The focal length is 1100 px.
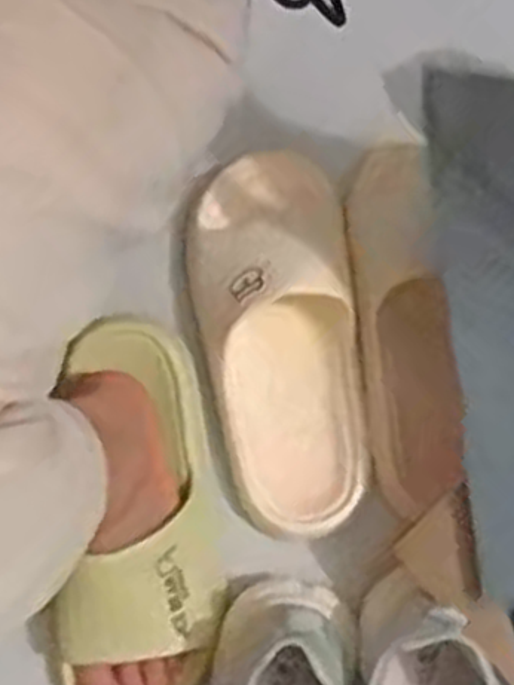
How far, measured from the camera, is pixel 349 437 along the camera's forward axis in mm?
749

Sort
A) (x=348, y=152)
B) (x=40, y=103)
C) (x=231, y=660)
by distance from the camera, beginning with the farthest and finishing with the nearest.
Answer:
(x=348, y=152), (x=231, y=660), (x=40, y=103)

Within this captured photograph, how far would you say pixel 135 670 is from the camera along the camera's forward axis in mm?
702

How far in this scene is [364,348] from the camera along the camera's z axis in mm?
758

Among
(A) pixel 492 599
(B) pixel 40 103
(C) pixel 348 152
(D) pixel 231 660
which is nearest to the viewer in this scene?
(B) pixel 40 103

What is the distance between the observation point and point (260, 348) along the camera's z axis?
2.489ft

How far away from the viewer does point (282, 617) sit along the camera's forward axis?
654 mm

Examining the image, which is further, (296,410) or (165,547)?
(296,410)

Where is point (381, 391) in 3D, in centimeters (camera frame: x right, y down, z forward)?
(8.5, 3.4, 75.3)

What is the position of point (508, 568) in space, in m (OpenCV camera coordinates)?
(0.149, 0.134, 0.650)

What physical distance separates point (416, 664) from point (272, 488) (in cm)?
14.7

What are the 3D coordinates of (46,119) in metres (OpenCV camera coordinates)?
(-0.075, -0.079, 0.394)

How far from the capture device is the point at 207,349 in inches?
29.85

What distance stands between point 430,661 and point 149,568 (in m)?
0.185

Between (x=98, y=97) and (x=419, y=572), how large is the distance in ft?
1.226

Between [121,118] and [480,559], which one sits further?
[480,559]

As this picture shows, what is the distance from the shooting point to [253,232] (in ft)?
2.465

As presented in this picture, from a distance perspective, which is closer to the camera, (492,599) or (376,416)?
(492,599)

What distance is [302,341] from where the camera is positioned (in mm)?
759

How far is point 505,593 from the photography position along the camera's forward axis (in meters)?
0.649

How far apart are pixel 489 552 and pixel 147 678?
0.232 m

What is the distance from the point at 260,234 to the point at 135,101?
32.2cm

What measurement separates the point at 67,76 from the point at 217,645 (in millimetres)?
434
